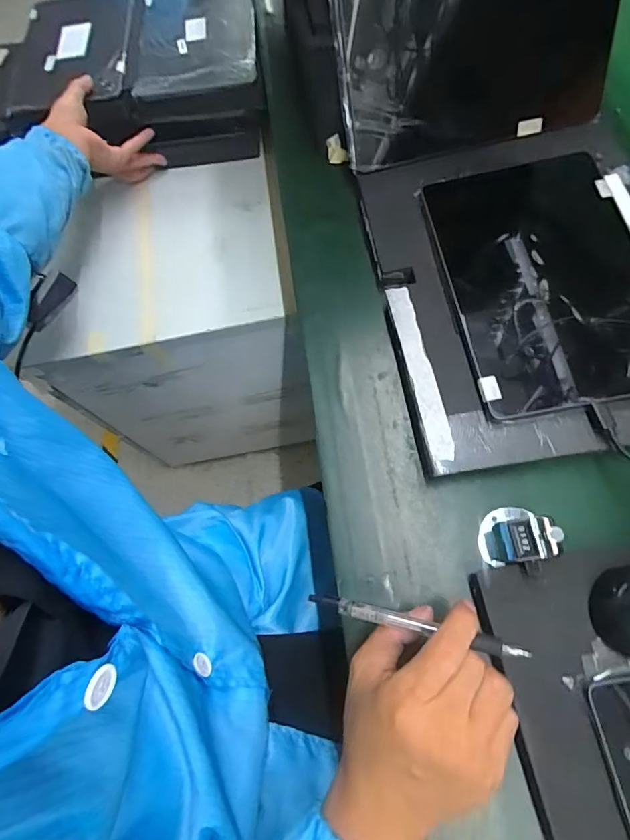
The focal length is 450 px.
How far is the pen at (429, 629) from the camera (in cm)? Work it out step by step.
Edges: (308, 597), (531, 656)
Real size parallel to the image plane ≈ 15.4 cm
Apparent size = √((531 - 308)² + (656 - 597)²) = 231 px
Distance = focal length · real size / apparent size = 450 · 15.4 / 231 = 30.0 cm
